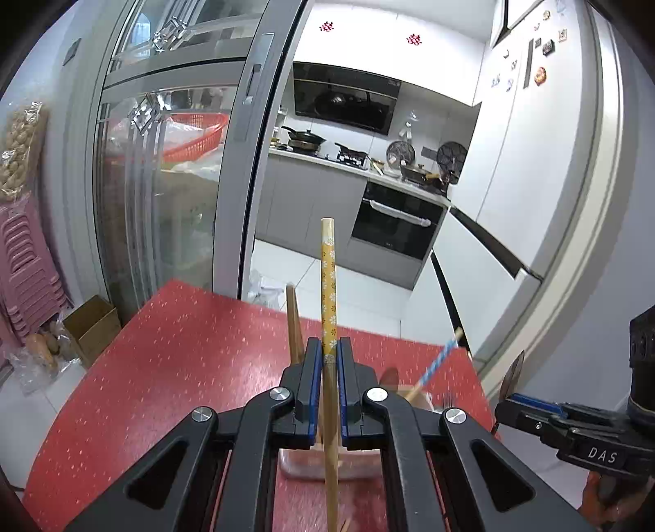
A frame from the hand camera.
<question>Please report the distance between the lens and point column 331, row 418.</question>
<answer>around 4 inches</answer>
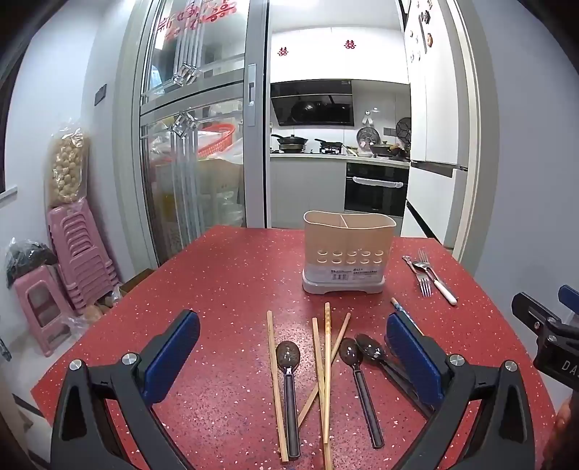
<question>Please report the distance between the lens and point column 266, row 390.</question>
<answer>around 8 inches</answer>
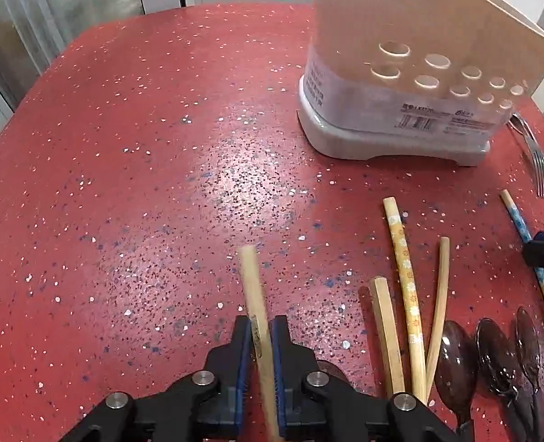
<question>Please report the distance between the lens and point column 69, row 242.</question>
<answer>around 6 inches</answer>
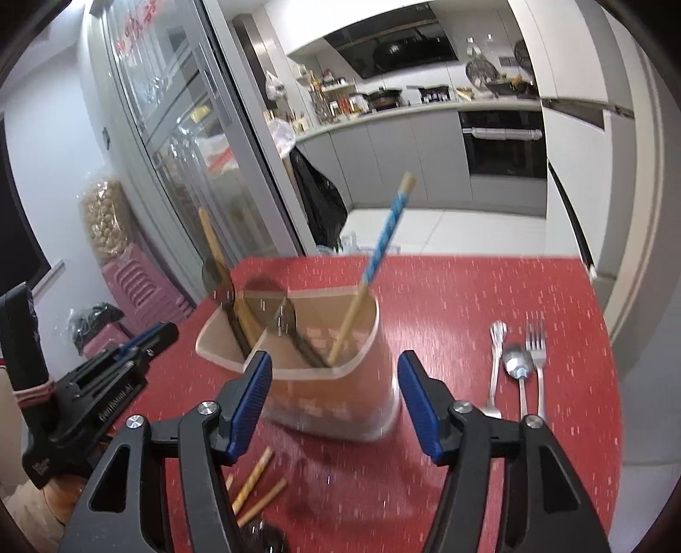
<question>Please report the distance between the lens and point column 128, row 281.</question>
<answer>around 44 inches</answer>
